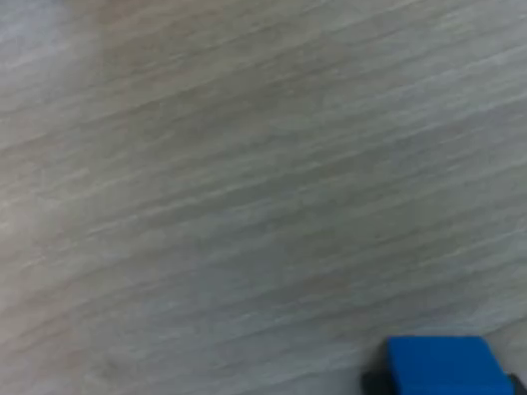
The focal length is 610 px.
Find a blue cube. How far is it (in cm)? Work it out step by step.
Location: (455, 390)
Edge pixels: (396, 386), (512, 386)
Size in pixels = 512 - 396 = 116 px
Physical size: about 2.6 cm
Depth = focal length * physical size / size in pixels = 610 * 2.6 / 116 = 13.7 cm
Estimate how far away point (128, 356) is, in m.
0.17
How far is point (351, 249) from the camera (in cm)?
15.9
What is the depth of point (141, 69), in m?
0.15
